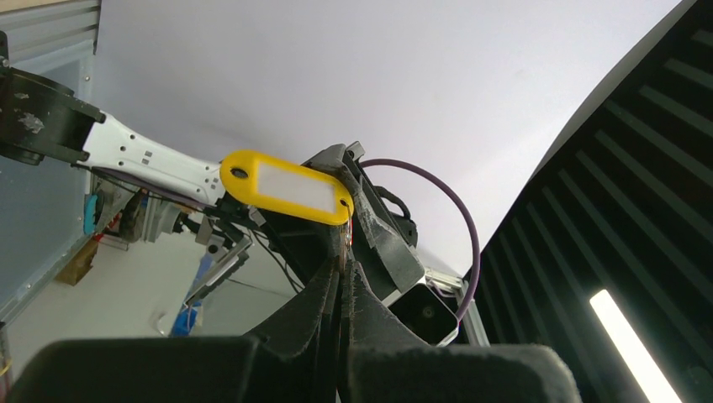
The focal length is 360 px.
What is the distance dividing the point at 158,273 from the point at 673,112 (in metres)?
3.390

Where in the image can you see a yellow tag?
[286, 186]

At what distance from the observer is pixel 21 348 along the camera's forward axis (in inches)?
79.11

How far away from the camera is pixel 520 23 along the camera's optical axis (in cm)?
63.8

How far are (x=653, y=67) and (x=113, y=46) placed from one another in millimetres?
2556

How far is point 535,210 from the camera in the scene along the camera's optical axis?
8.413 feet

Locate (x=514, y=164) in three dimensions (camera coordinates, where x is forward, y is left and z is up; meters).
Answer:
(0.798, -0.337, 0.090)

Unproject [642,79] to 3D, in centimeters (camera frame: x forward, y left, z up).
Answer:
(205.9, -161.9, 72.4)

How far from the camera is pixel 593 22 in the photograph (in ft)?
2.107

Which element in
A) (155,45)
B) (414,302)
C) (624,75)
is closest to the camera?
(414,302)

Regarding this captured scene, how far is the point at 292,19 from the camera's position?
609mm

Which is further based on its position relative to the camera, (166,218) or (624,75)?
(624,75)

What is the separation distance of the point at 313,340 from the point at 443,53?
680 mm

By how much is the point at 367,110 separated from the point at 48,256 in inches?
28.45

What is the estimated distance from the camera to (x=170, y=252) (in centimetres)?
286.3

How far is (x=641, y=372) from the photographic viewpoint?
1478mm

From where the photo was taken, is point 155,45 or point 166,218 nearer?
point 155,45

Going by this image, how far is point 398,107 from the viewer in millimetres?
709
